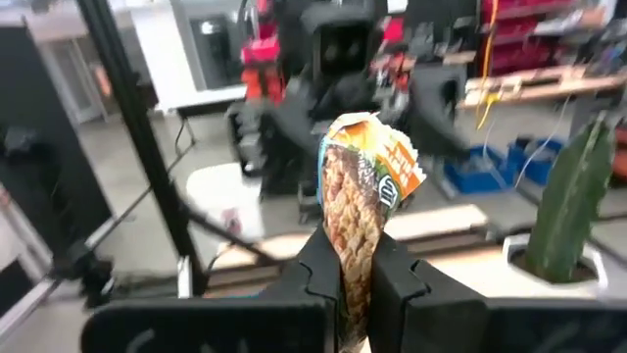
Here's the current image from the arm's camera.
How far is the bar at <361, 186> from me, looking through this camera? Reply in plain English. The distance from the camera to the bar at <361, 186> is 86 mm.
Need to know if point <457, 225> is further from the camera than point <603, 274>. Yes.
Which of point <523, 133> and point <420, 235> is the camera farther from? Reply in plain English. Of the pair point <523, 133> and point <420, 235>, the one farther out is point <523, 133>.
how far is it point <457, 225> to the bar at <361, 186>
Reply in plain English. The distance separating point <457, 225> and the bar at <361, 186> is roughly 818 mm.
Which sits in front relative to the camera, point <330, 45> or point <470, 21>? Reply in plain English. Point <330, 45> and point <470, 21> differ in depth, and the closer of them is point <330, 45>.
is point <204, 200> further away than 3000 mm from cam No.
